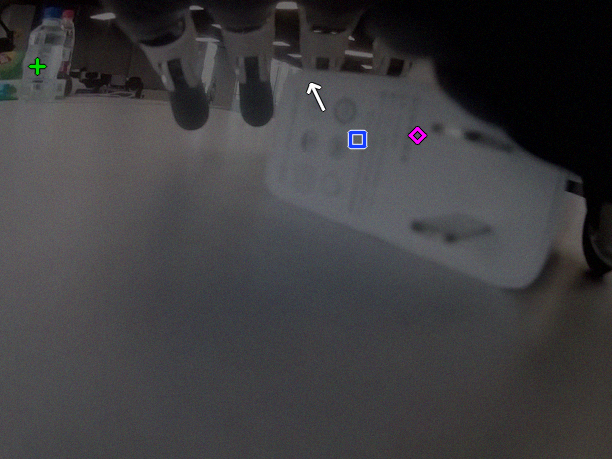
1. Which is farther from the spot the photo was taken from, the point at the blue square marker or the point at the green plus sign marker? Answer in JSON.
{"estimate": "point at the green plus sign marker"}
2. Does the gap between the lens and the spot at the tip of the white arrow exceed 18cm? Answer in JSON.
{"estimate": false}
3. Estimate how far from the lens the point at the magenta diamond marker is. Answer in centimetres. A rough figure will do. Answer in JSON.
{"estimate_cm": 6}
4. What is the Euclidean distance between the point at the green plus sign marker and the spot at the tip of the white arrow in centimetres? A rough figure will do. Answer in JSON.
{"estimate_cm": 55}
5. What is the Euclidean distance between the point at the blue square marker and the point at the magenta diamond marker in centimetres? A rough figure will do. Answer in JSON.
{"estimate_cm": 1}
